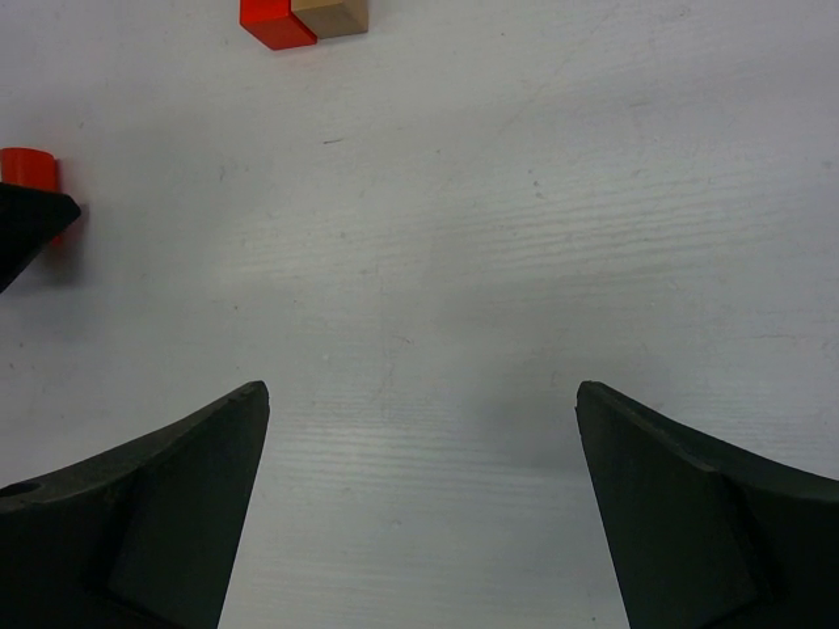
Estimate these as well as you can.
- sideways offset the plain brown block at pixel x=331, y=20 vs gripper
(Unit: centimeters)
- Left 4.2 cm
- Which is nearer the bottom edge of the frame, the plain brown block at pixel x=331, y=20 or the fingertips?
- The fingertips
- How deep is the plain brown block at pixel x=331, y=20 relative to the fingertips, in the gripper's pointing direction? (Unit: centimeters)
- 16.0 cm
